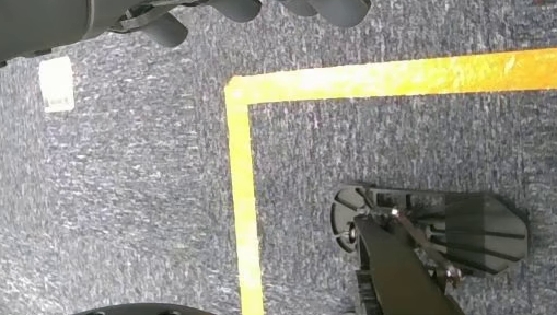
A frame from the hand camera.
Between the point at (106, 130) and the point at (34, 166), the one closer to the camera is the point at (106, 130).
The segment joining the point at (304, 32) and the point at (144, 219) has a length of 47 cm.
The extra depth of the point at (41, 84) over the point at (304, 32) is 32 cm.
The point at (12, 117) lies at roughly 105 cm from the camera.
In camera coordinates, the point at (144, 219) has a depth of 89 cm.
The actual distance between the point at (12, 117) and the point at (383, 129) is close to 87 cm.
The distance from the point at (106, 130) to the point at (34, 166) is 28 cm.
